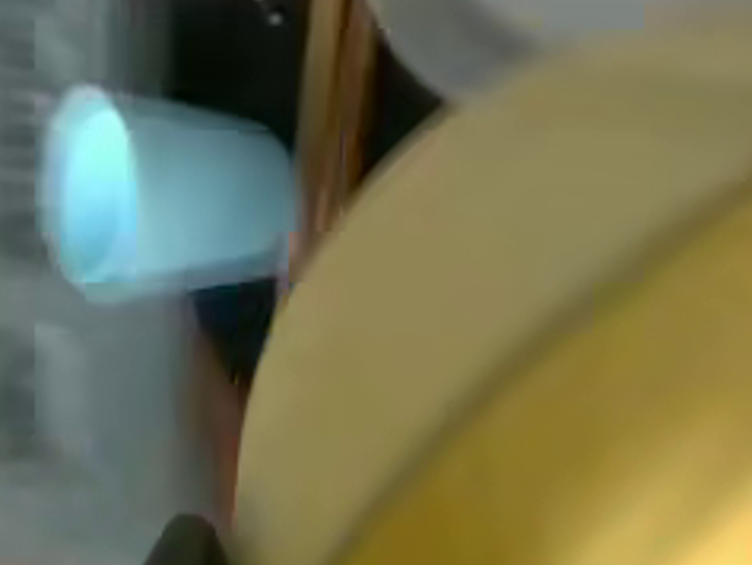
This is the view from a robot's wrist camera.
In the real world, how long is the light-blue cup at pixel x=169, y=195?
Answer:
I'd put the light-blue cup at pixel x=169, y=195 at 10.8 centimeters.
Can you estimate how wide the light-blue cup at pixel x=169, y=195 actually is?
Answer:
Approximately 7.3 centimeters.
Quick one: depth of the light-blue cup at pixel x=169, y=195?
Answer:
The camera is 38.0 centimeters from the light-blue cup at pixel x=169, y=195.
